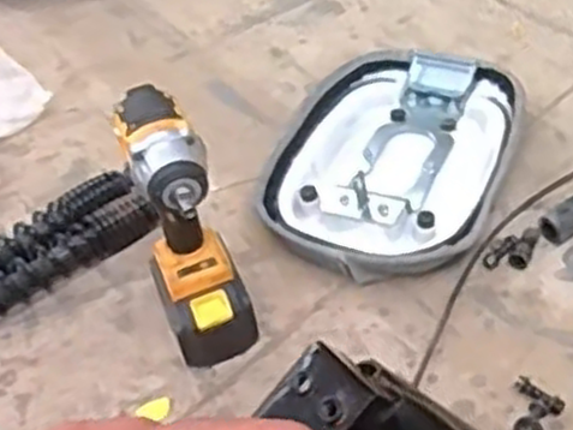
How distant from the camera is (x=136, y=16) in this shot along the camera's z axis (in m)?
1.450

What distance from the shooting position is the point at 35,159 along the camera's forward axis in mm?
1187

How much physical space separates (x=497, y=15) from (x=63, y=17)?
27.55 inches

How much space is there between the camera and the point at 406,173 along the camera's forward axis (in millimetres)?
1038

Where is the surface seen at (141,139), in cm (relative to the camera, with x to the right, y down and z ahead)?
(-12.0, -6.4, 75.5)

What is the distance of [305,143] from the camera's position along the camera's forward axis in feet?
3.570

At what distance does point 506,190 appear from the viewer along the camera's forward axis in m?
1.012

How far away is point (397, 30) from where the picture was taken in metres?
1.311

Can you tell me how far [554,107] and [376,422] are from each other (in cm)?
89.5

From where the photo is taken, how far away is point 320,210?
1014mm

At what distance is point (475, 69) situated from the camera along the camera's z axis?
113.0 cm

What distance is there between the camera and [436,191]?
1003 mm

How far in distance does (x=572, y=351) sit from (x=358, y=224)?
27.0cm

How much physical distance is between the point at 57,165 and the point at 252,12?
0.416m

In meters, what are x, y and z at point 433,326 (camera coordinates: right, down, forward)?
(0.151, 0.114, 0.897)

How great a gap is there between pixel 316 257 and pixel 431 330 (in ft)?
0.494

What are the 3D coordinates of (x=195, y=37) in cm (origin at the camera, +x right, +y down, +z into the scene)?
(-13.7, -26.9, 134.3)
